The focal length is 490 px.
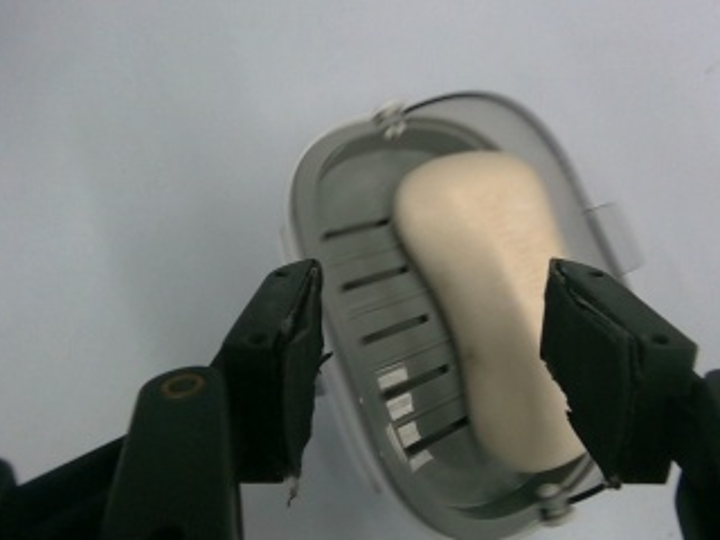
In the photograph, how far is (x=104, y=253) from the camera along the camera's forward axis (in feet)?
0.656

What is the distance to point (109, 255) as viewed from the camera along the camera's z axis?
0.200 meters

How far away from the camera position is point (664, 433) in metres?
0.068

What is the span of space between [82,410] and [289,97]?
0.146 metres

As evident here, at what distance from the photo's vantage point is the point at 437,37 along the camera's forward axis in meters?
0.206

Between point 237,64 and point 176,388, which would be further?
point 237,64

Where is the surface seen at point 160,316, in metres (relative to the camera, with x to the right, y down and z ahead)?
(-0.076, 0.018, 0.193)

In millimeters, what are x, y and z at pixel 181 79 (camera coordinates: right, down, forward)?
(-75, -80, 210)

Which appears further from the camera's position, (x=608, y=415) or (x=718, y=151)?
(x=718, y=151)

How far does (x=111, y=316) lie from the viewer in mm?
195

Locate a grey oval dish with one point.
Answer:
[367,203]

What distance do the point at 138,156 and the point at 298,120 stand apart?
2.64 inches

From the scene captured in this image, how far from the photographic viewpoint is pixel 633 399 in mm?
68

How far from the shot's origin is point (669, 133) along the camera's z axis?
0.192 m

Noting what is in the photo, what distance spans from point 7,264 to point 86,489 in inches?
6.98

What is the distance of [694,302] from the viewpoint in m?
0.180

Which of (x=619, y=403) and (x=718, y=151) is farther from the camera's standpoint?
(x=718, y=151)

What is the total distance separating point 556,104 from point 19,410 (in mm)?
243
